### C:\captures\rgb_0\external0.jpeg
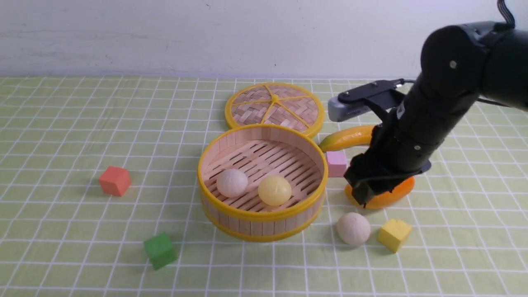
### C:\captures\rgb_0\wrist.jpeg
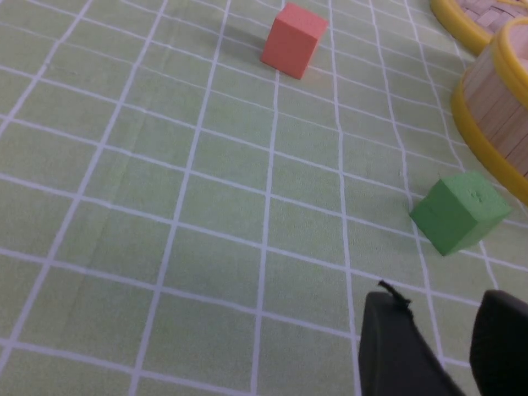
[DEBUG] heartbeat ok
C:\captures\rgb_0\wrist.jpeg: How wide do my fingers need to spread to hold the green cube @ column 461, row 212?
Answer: About 5.0cm.
